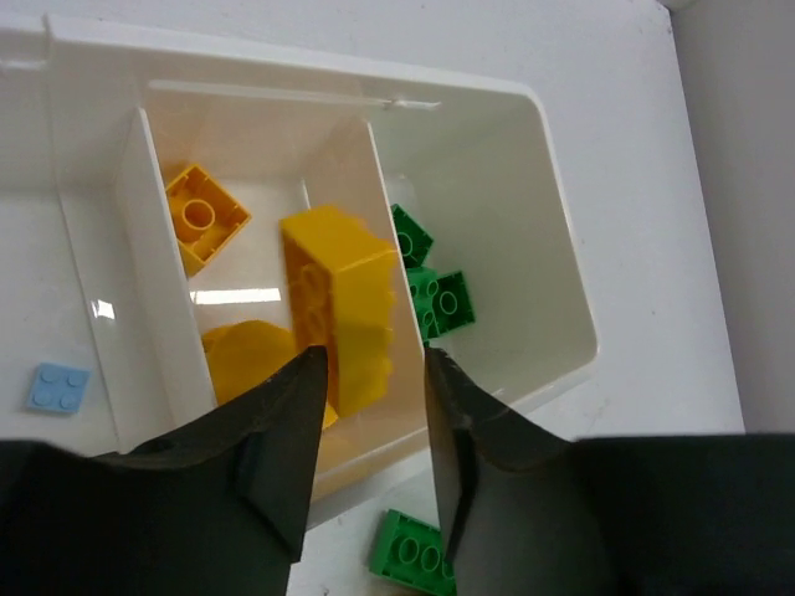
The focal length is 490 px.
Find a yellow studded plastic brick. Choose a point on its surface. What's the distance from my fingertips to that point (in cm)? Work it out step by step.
Where the fingertips would meet: at (381, 358), depth ≈ 14.9 cm
Yellow studded plastic brick: at (338, 266), depth ≈ 13.5 cm
Forward = object depth − fingertip depth = 13.5 − 14.9 = -1.4 cm
Right of the fingertips ≈ -1.1 cm
Down from the fingertips ≈ -2.7 cm
Distance = √(forward² + right² + down²) = √((-1.4)² + (-1.1)² + (-2.7)²) = 3.2 cm
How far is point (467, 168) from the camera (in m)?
0.266
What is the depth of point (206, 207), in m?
0.197
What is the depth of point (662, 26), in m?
0.597
